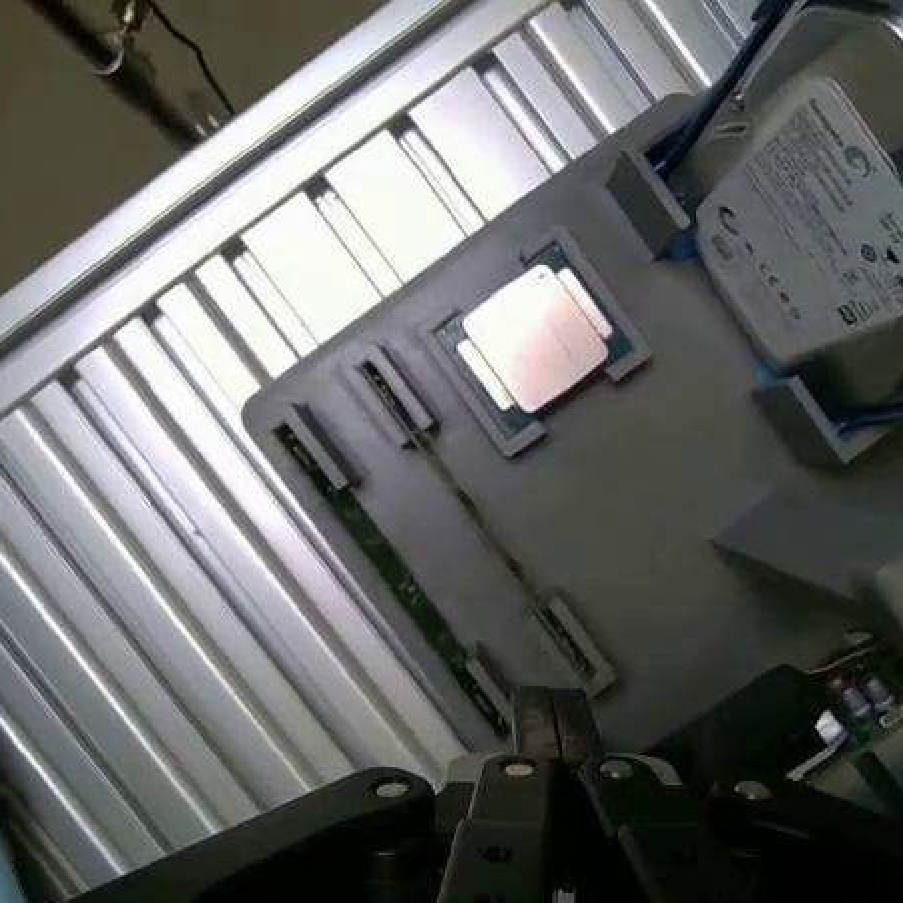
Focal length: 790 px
Question: Is the ram's center x pixel coordinate less than the square silver processor chip at 541,339's?
Answer: yes

Question: Should a gripper that must stay clear of the square silver processor chip at 541,339 avoid moving left from the ram, as seen by the camera?
Answer: no

Question: If this picture were projected onto a screen, which side would the silver hard drive be on for the audience in front: left or right?
Answer: right

Question: To shove the silver hard drive toward the middle of the image, which side of it do you press on, left or right?
Answer: right

Question: After a pan to centre the grey plastic parts holder at 668,489 that stops halfway, on which side of centre does the grey plastic parts holder at 668,489 remain, left or right?
Answer: right

Question: In a Cartesian frame with y pointing up over the image, would subtracting the y of the silver hard drive from the y of the ram give a negative or positive number?
Answer: negative

